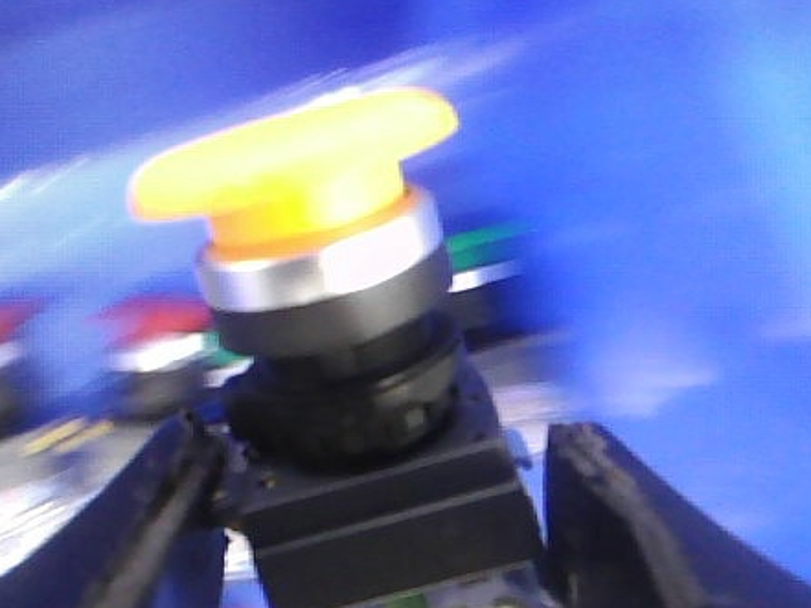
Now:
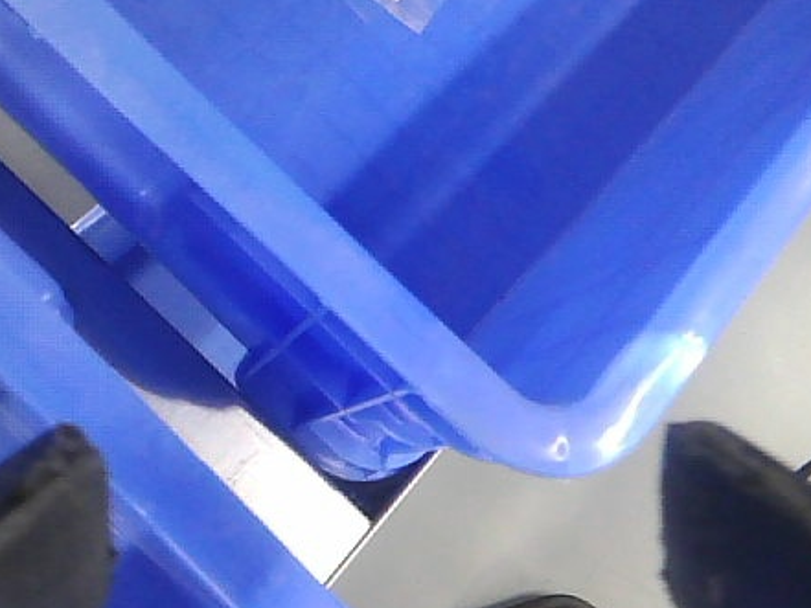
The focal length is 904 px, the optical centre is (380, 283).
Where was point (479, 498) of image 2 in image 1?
out of view
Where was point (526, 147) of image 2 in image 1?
out of view
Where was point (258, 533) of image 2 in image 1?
out of view
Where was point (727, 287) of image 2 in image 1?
out of view
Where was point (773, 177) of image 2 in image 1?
out of view
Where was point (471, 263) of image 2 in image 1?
out of view
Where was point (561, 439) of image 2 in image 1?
out of view
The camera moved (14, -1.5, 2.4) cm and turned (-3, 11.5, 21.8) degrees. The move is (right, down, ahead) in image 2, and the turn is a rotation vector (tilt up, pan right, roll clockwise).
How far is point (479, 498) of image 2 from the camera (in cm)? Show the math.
Match in image 1: out of view, so can't triangulate
Depth by eye ≈ 105.9 cm
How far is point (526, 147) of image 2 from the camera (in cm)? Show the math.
Match in image 1: out of view, so can't triangulate
Depth by eye ≈ 39.4 cm
